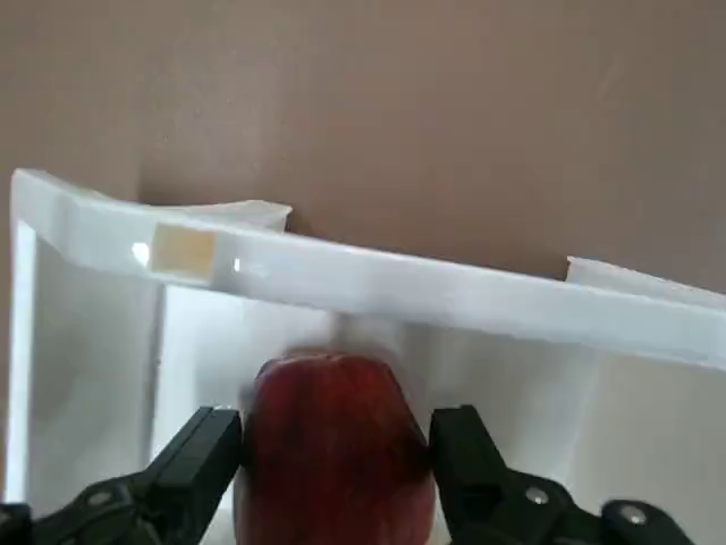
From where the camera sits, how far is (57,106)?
16.6 cm

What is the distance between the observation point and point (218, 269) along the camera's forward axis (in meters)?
0.073

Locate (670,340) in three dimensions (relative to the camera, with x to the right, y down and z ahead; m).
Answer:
(0.056, 0.012, 0.081)

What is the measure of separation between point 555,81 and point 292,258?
0.518ft

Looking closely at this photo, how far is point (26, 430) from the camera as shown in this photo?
12.5 centimetres

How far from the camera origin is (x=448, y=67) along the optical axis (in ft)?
0.571

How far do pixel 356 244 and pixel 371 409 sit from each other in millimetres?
77

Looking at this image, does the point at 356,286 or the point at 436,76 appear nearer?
the point at 356,286

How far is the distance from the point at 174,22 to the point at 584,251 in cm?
19.0

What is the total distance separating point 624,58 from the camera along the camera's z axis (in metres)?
0.179

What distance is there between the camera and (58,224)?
0.249ft

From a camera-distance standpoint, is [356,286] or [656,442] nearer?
[356,286]

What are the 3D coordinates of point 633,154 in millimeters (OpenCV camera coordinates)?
(114, -52, 186)

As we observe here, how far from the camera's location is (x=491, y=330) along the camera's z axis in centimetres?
7.8

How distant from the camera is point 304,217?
0.180 m

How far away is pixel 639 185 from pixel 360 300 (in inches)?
6.69

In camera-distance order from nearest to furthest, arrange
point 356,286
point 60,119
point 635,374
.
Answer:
point 356,286
point 60,119
point 635,374

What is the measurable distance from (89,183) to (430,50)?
14.5cm

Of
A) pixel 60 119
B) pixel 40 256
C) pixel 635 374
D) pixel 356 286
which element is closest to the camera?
pixel 356 286

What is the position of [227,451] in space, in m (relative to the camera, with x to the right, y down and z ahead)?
(-0.039, 0.048, 0.122)

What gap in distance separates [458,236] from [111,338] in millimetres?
142

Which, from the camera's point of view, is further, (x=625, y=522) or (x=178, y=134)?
(x=178, y=134)

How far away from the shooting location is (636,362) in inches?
7.55
